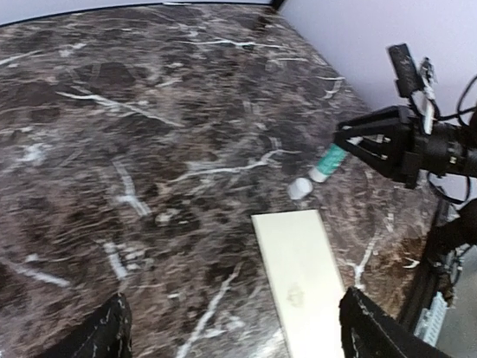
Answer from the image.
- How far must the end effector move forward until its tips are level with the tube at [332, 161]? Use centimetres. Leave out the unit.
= 25.9
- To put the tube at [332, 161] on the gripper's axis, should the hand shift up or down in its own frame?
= down
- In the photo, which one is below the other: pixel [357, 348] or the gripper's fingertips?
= pixel [357, 348]
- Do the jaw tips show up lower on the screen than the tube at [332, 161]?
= yes
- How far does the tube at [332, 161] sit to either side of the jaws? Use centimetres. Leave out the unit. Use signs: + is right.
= +12.5
